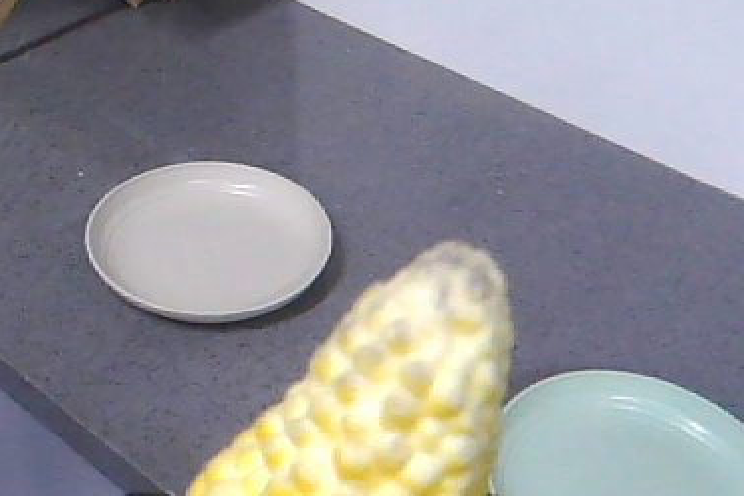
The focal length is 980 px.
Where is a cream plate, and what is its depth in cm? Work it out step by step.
Pixel: (203, 243)
Opposite edges: (86, 242), (332, 242)
Apparent span = 332 − 86 = 246 px
Physical span ≈ 19.8 cm
Depth = focal length × physical span / apparent span = 980 × 19.8 / 246 = 78.9 cm
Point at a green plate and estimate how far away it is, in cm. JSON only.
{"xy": [647, 491], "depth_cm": 66.2}
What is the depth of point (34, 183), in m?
0.88
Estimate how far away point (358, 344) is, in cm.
10.5
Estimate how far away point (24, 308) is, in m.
0.76
